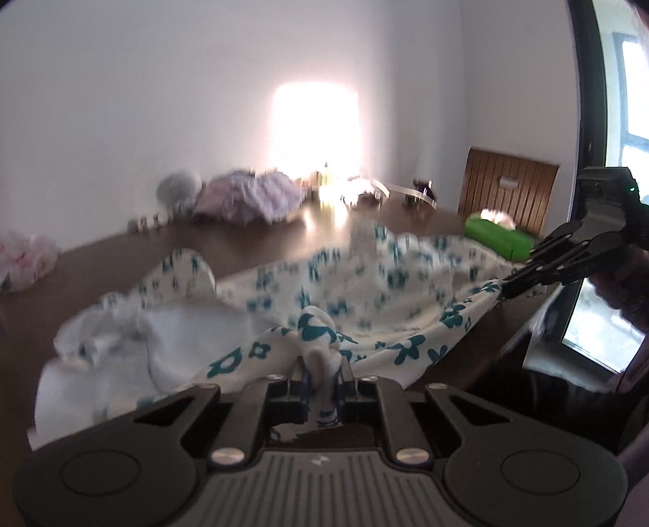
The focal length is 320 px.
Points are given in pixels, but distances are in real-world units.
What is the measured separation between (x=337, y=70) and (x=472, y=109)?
2.441 ft

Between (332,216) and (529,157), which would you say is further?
(529,157)

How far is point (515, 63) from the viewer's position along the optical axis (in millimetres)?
1025

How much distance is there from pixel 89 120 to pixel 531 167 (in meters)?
1.354

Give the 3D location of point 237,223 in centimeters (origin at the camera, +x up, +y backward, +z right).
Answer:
(9.6, -71.9, -20.2)

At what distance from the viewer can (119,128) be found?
0.651 metres

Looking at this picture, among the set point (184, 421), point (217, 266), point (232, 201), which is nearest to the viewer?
point (184, 421)

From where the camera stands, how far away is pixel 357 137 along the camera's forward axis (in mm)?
1096

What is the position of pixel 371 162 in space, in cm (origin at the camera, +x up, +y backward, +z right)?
(39.0, -117.1, 18.0)

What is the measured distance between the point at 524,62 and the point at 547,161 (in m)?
0.473

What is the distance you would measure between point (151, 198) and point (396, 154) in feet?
3.027

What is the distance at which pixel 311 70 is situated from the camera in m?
0.911

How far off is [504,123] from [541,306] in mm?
1210

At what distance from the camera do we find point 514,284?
0.303 meters

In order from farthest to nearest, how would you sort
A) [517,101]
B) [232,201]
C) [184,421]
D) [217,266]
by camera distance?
[517,101], [232,201], [217,266], [184,421]

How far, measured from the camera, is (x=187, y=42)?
665 mm

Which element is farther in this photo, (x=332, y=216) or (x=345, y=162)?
(x=345, y=162)

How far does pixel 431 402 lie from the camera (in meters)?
0.083

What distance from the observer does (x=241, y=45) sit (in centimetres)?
75.5

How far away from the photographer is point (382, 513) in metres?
0.040

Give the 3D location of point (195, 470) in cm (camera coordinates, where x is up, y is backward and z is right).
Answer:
(-4.0, -5.0, -2.6)

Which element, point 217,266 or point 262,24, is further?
point 262,24

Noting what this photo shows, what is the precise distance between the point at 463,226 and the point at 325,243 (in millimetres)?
317
